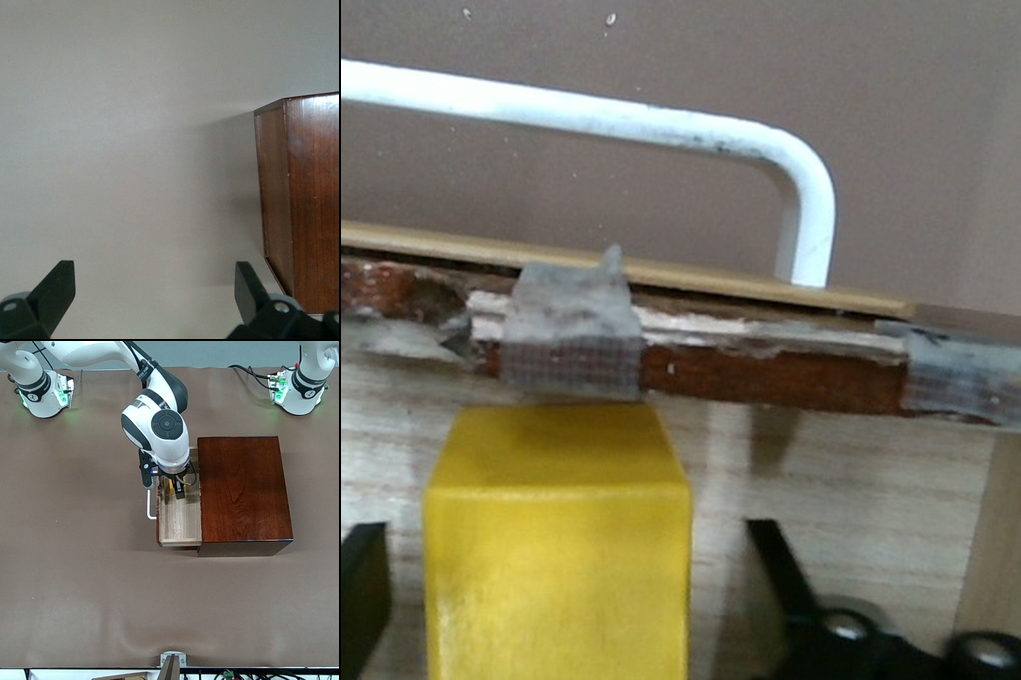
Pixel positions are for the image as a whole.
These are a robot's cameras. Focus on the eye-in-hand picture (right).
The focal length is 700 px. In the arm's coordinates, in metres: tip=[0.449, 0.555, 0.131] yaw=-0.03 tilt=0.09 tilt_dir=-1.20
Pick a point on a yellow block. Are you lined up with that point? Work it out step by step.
Yellow block: pixel (554, 548)
Spot straight below the gripper: (566, 540)
Error right in the image ≈ -0.002 m
Error up in the image ≈ 0.022 m
Image right, in the arm's axes = (cos(yaw), sin(yaw)) = (cos(-0.03), sin(-0.03)) = (1.000, -0.030)
Image up, in the arm's axes = (-sin(yaw), cos(yaw)) = (0.030, 1.000)
Move = error right * image right + error up * image up = -0.002 * (1.000, -0.030) + 0.022 * (0.030, 1.000) = (-0.001, 0.022) m
New position = tip + move = (0.449, 0.555) + (-0.001, 0.022) = (0.448, 0.577) m
Distance to move = sqrt((-0.001)^2 + 0.022^2) = 0.022 m
Lined up (within 0.02 m)? 0.022 >= 0.02, so no
